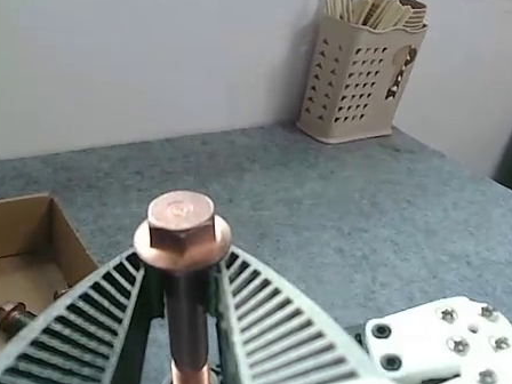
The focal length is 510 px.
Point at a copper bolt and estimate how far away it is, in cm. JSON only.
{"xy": [183, 239], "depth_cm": 10.4}
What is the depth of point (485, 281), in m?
0.472
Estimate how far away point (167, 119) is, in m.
0.609
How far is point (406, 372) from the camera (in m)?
0.136
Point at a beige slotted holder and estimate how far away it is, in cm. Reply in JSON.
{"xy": [360, 64], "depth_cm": 62.6}
